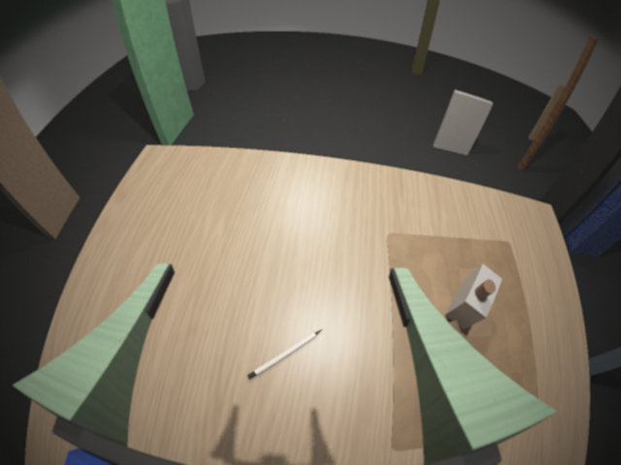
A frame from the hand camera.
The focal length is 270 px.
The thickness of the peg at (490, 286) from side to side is 0.023m.
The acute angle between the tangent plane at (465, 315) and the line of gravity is 0 deg.
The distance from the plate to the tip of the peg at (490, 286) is 0.028m.
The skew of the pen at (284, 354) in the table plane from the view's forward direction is 52 deg.
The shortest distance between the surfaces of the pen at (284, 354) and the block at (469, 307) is 0.209m.
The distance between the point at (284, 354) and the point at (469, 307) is 0.285m.
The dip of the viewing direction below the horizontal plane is 57 deg.
